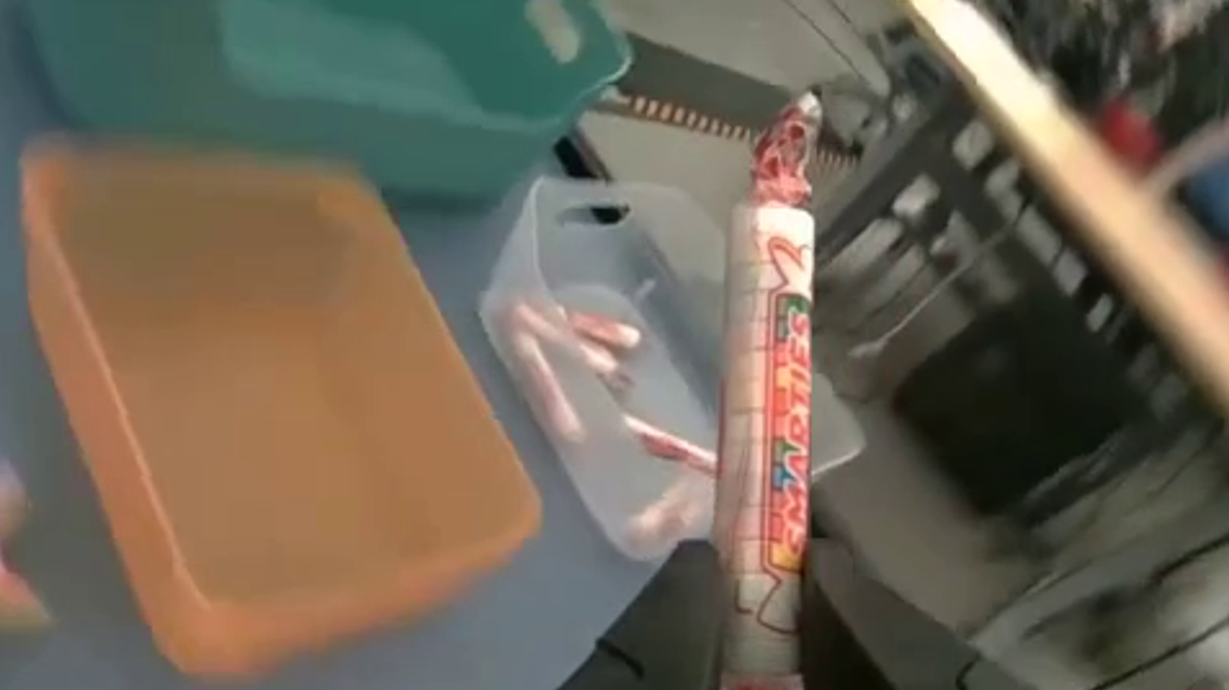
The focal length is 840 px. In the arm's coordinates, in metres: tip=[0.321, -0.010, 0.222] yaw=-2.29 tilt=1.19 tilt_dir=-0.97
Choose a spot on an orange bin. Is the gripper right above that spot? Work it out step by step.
Orange bin: at (318, 493)
Going straight down, the gripper lands at: (774, 570)
Gap right in the image ≈ -0.047 m
Gap up in the image ≈ 0.152 m
Image right, in the arm's axes = (cos(yaw), sin(yaw)) = (cos(-2.29), sin(-2.29)) = (-0.659, -0.752)
Image up, in the arm's axes = (-sin(yaw), cos(yaw)) = (0.752, -0.659)
Move = gap right × image right + gap up × image up = -0.047 × (-0.659, -0.752) + 0.152 × (0.752, -0.659) = (0.145, -0.065) m
Goal = tip + move = (0.321, -0.010) + (0.145, -0.065) = (0.466, -0.075) m
Length of the move = √(0.145² + (-0.065)²) = 0.159 m
Lined up (within 0.02 m)? 0.159 ≥ 0.02, so no
